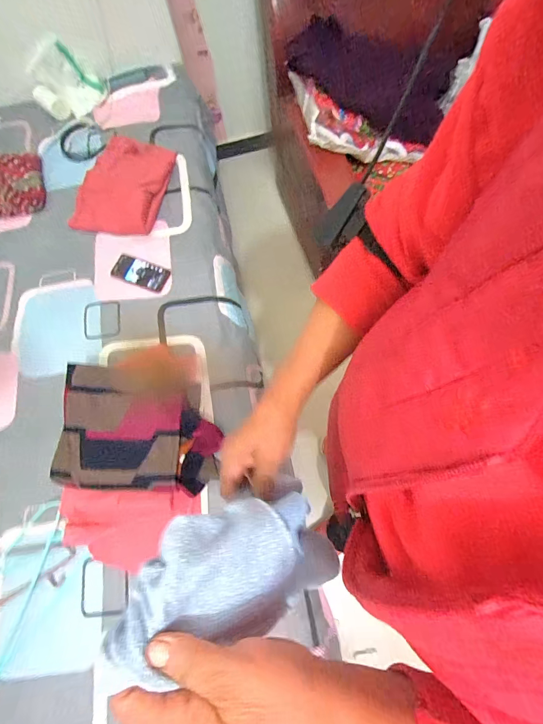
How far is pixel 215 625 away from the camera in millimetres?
224

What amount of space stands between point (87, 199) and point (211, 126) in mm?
808

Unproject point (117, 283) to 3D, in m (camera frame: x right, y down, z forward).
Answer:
(-0.432, -0.220, 0.964)

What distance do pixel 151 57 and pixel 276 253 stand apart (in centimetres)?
107.3

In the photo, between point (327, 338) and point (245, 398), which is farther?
point (245, 398)

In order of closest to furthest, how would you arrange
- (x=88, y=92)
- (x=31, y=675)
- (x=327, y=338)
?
(x=327, y=338)
(x=31, y=675)
(x=88, y=92)

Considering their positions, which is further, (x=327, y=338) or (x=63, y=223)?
(x=63, y=223)

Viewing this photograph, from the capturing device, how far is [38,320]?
2.946 ft

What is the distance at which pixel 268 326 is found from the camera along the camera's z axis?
1.414 meters

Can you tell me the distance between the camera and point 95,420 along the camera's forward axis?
733mm

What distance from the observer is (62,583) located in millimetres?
721

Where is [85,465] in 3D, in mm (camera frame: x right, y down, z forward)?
(-381, 211, 701)

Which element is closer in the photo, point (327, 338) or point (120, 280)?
point (327, 338)

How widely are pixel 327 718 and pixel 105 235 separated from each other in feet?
3.623

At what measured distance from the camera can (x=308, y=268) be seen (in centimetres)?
134.8

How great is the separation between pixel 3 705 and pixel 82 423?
0.534 m

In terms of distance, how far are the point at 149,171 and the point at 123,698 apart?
4.324ft

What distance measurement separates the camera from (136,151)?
3.679 ft

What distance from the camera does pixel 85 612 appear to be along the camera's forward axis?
700 millimetres

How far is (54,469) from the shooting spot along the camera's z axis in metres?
0.721

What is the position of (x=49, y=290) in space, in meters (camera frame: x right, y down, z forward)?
(-0.613, -0.198, 0.948)

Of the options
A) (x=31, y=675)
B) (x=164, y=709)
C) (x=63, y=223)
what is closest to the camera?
(x=164, y=709)

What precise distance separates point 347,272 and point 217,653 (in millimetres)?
312
